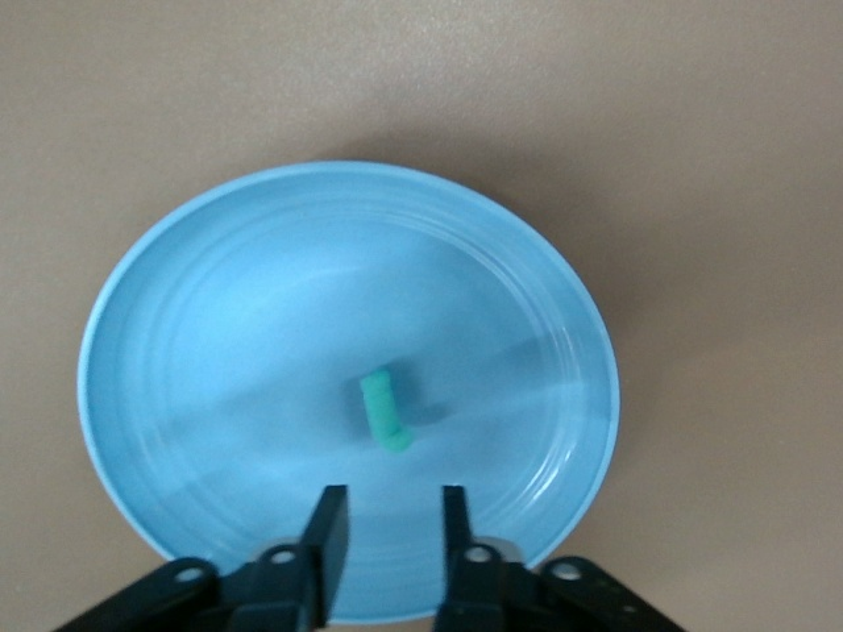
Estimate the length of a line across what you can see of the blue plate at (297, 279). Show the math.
Real size ≈ 19.3 cm
Edge pixels: (102, 290), (601, 481)
Size in the image = √((601 - 102)² + (481 - 290)²) = 534 px
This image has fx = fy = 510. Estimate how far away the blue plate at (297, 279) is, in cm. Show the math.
Distance = focal length × real size / size in the image = 510 × 19.3 / 534 = 18.4 cm
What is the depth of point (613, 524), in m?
0.243
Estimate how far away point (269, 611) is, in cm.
9.0
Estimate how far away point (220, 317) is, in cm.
19.2
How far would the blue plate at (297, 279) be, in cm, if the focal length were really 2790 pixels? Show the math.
Distance = focal length × real size / size in the image = 2790 × 19.3 / 534 = 100.8 cm
